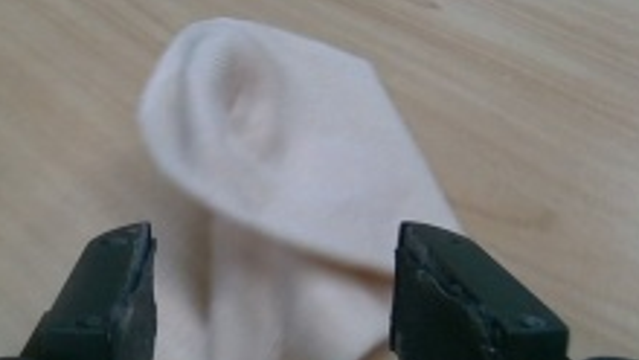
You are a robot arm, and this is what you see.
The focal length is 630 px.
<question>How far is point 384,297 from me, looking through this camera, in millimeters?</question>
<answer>150</answer>
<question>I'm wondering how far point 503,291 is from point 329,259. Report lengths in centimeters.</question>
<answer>6.6</answer>
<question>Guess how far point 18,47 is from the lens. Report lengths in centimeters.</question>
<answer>21.8</answer>
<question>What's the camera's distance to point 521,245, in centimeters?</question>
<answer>17.5</answer>
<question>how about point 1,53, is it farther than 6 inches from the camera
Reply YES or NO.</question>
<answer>YES</answer>
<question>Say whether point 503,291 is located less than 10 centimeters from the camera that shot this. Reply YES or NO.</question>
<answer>YES</answer>
